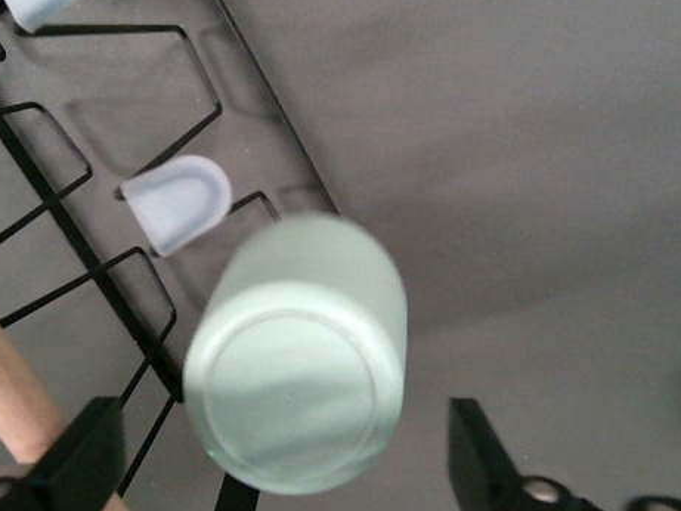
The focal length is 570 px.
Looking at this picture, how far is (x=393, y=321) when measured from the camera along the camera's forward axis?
171 millimetres

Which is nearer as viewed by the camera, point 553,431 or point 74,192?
point 74,192

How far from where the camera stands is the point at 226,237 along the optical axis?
303 mm

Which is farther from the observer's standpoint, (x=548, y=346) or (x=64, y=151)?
(x=548, y=346)

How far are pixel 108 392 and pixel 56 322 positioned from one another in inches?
2.02

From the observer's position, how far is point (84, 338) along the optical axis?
322mm

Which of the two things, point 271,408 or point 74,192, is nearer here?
point 271,408

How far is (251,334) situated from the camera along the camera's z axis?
0.149 m

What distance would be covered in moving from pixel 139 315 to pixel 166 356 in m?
0.028

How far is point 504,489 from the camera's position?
115 mm

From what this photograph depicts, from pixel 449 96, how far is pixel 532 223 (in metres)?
0.081

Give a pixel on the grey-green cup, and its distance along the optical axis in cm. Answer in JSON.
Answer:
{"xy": [296, 358], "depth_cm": 15.0}

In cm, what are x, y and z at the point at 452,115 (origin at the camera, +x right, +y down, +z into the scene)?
(5.6, -7.0, 28.4)

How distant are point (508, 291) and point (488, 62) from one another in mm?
122

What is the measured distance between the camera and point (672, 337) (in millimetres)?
330

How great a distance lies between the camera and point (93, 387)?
0.333 metres

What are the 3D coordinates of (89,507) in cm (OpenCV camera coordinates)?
(-5.8, 5.8, 13.2)

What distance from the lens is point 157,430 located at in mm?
341
